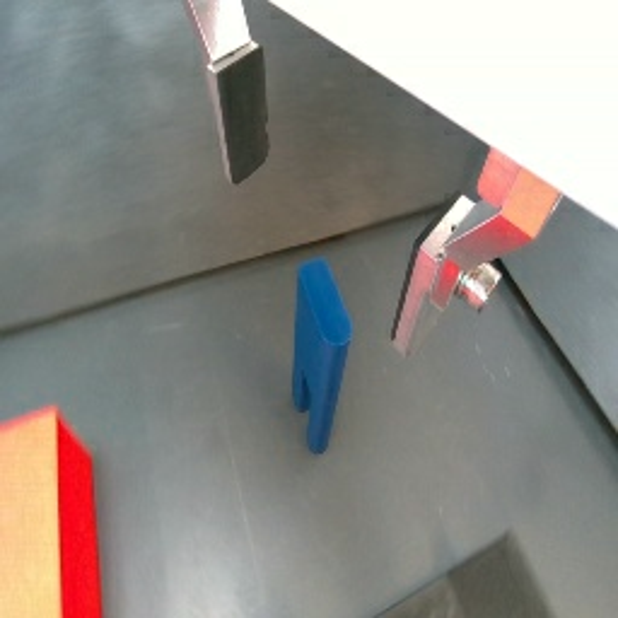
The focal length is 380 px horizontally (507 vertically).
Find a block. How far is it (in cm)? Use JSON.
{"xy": [322, 336], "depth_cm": 17.0}
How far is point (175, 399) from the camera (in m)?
0.258
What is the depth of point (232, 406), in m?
0.258
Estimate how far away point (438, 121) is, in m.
0.339
